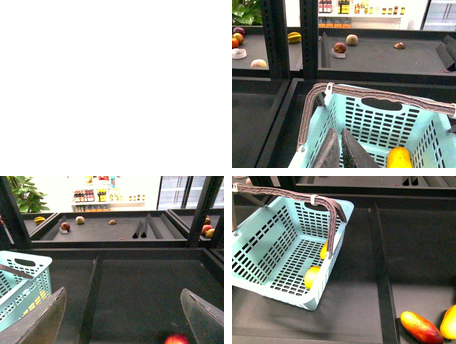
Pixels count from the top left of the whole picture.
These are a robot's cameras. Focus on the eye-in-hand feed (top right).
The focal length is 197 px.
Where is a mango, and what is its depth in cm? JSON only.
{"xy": [400, 165], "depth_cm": 48.8}
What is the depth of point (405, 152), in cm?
53.0
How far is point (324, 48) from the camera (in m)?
1.277
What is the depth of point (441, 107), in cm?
29.0
